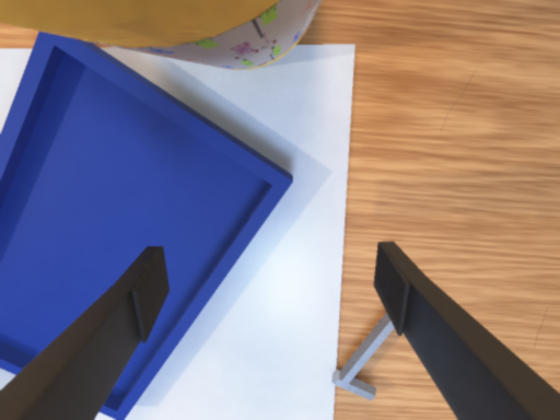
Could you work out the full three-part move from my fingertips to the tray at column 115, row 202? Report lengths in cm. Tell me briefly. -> It's 7.7 cm to the left, 0.5 cm up and 5.4 cm forward.
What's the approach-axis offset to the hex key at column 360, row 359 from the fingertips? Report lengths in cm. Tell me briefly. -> 4.2 cm or so.
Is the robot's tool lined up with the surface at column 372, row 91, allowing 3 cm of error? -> Nope
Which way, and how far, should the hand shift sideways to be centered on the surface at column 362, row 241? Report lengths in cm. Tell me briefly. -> My estimate is 4.8 cm to the right.
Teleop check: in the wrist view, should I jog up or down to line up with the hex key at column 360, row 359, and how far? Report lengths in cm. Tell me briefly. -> It's 8.7 cm down.
